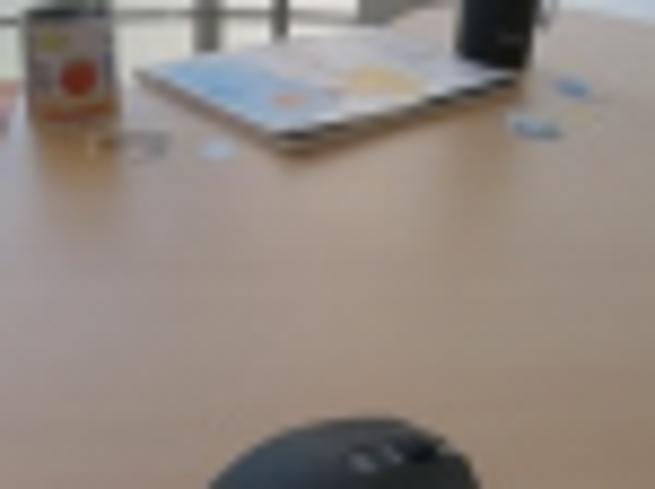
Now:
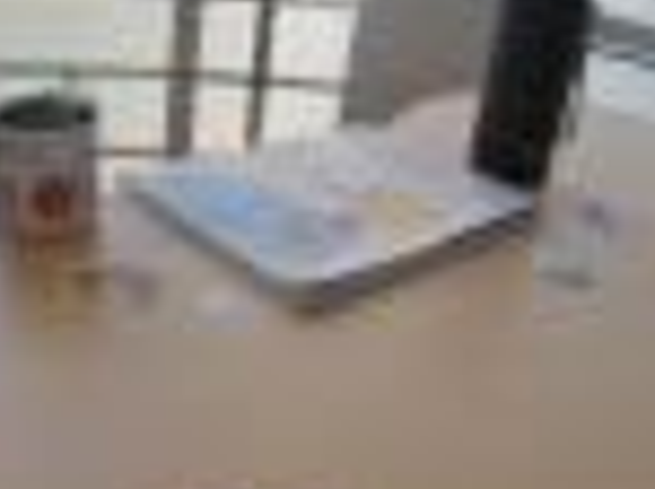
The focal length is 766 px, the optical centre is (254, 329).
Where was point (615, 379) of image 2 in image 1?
[575, 204]
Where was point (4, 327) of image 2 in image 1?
[38, 178]
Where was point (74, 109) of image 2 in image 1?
[93, 5]
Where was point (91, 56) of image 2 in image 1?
[119, 4]
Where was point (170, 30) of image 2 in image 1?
out of view
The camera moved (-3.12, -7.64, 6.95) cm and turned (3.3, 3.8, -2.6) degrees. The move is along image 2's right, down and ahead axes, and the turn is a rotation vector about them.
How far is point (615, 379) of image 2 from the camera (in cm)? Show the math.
In image 1: (575, 204)
Lens distortion: too large to triangulate
Depth by eye ≈ 41.9 cm
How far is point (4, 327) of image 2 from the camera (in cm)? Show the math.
In image 1: (38, 178)
Lens distortion: too large to triangulate
Depth by eye ≈ 39.8 cm
